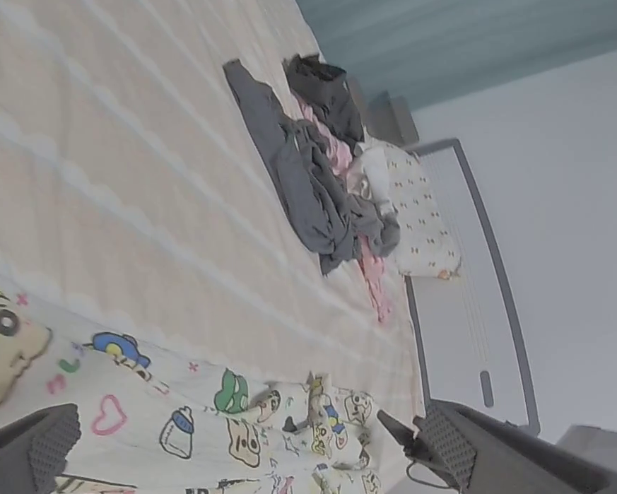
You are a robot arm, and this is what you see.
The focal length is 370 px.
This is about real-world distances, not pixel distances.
> Can you estimate how far the spot at pixel (108, 265) is from the spot at pixel (14, 348)?
11.3 cm
> Say whether the spot at pixel (360, 279) is located less than 40 cm from the camera that shot this. Yes or no?
no
> Need depth of the spot at pixel (516, 156) from the camera.
173.2 cm
